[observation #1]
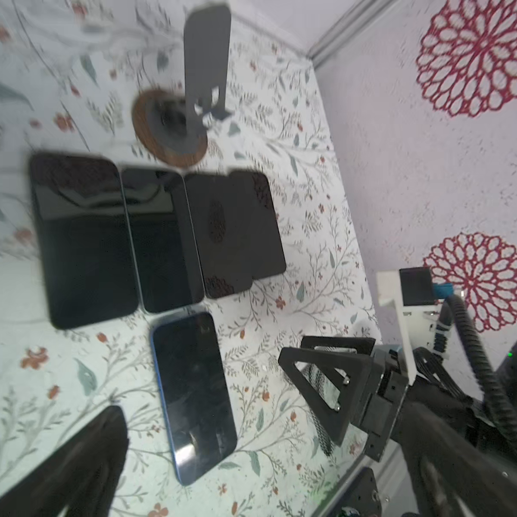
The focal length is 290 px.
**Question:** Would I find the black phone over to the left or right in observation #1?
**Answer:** left

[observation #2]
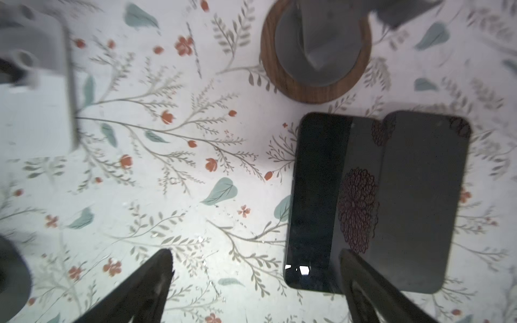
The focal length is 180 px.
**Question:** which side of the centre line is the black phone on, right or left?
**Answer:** right

